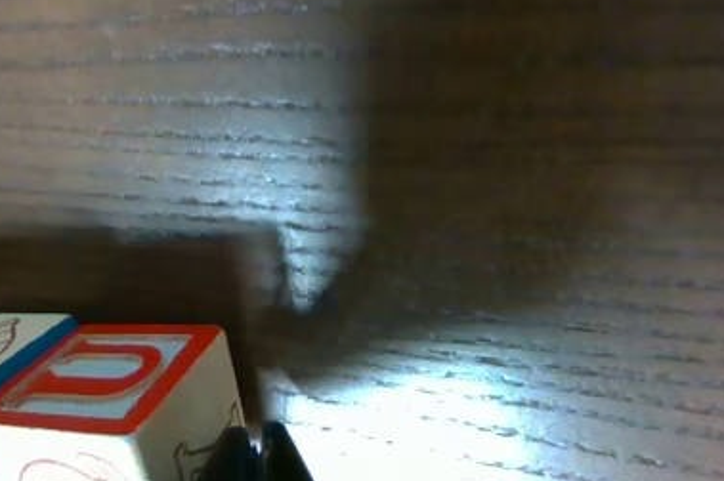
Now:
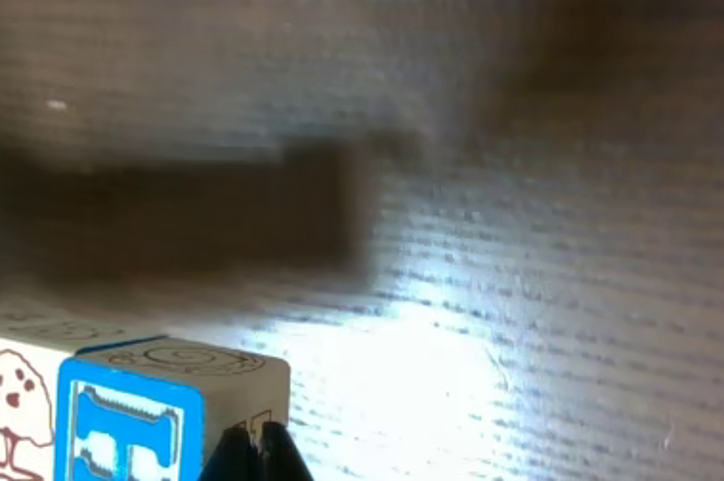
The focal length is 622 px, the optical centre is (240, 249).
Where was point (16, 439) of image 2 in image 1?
moved
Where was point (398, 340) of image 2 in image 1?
hidden
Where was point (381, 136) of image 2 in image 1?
[242, 225]
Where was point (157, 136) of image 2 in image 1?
out of view
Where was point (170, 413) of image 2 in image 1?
moved
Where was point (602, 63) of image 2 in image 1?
[510, 124]
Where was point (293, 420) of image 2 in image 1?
out of view
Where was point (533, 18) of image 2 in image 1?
[414, 68]
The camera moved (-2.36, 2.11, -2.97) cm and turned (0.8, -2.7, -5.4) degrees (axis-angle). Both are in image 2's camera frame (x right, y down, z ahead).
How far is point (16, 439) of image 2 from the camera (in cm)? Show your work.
Same point in image 1: it moved, so can't triangulate
Estimated depth ≈ 11.0 cm
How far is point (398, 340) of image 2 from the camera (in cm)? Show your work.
Same point in image 1: hidden, so can't triangulate
Estimated depth ≈ 14.2 cm
